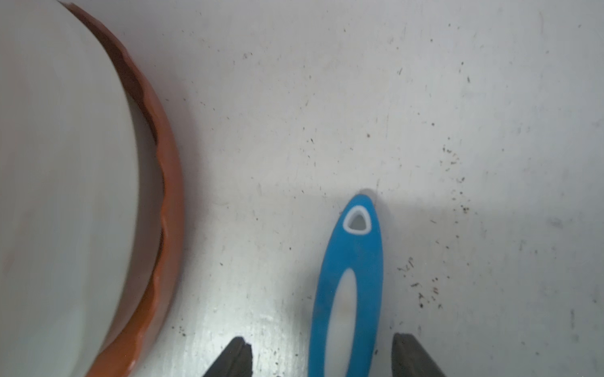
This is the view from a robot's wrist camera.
camera-to-blue-handled brush at pixel (x=348, y=294) distance (cm)	11.3
camera depth of the point at (x=343, y=302) (cm)	11.3
the point at (x=202, y=58) depth (from camera) (cm)	14.5
